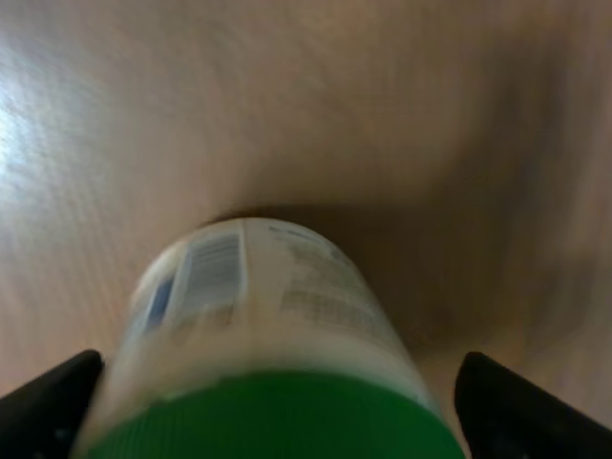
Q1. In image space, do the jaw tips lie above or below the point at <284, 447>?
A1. Above

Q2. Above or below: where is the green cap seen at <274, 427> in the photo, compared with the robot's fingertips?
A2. Below

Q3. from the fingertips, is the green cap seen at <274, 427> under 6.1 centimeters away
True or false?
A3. True

